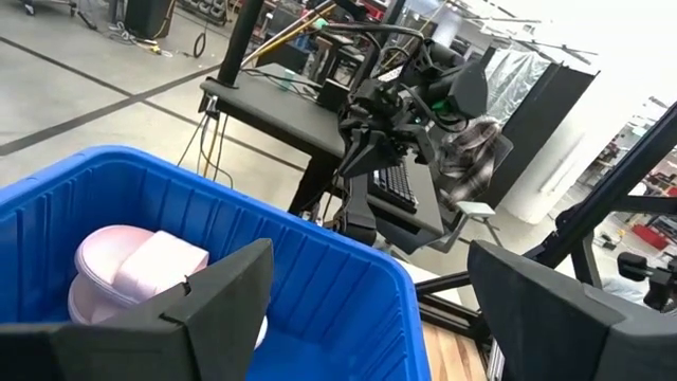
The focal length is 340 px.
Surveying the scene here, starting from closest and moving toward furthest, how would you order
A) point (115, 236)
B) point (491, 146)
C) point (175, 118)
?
point (115, 236)
point (491, 146)
point (175, 118)

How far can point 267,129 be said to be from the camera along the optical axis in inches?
36.46

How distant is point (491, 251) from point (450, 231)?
74.42 inches

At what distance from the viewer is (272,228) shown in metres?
0.465

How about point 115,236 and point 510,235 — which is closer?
point 115,236

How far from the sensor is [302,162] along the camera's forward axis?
9.821 feet

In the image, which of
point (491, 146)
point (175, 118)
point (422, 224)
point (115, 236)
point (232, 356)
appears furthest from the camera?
point (175, 118)

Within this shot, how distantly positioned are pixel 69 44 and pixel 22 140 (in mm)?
1610

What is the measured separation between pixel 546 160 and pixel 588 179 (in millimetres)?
928

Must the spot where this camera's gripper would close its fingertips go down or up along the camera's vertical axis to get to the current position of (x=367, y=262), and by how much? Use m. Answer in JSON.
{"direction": "down", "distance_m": 0.078}

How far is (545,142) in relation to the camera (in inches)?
133.68

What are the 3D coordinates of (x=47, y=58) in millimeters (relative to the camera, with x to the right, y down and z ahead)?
(-2242, -1026, 2583)

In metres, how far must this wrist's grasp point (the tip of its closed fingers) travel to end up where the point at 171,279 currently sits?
0.376

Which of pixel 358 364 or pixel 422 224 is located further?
pixel 422 224

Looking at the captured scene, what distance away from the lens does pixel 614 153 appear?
12.959 ft

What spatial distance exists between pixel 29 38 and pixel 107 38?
74.2 centimetres

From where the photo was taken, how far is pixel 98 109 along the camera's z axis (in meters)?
2.339

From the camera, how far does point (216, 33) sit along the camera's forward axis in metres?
5.117

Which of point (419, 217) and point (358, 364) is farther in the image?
point (419, 217)

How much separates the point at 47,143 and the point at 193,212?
204.4 centimetres

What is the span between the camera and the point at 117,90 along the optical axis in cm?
265.8

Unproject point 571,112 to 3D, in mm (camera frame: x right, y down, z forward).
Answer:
(2376, -834, 3505)

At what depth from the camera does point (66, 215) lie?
0.377 m

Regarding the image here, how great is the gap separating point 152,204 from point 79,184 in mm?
87

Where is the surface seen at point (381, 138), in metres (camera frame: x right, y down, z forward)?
(0.056, -0.078, 0.486)

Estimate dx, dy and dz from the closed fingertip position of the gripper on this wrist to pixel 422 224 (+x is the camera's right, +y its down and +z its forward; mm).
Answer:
(218, 69, 857)

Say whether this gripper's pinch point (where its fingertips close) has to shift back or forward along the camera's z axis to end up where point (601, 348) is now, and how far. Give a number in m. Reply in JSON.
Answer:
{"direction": "back", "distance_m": 0.050}
